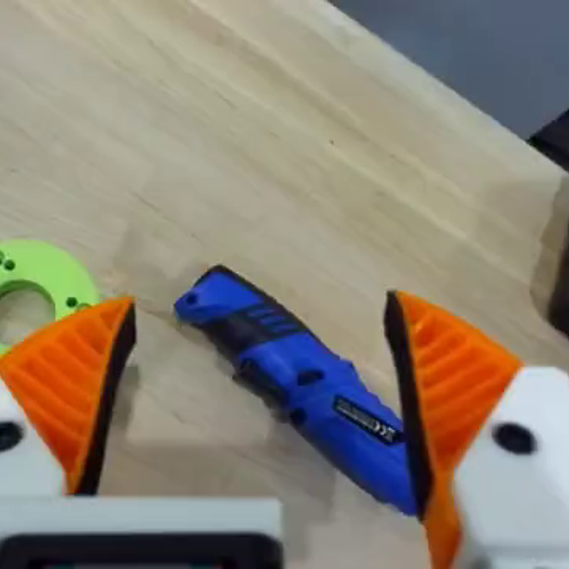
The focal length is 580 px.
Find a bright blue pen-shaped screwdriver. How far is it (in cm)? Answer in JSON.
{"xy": [294, 388], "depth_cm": 34.2}
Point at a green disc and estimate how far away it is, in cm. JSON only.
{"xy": [10, 301], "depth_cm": 33.6}
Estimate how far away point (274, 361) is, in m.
0.34
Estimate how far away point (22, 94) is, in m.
0.38
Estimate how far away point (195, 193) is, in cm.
39.7
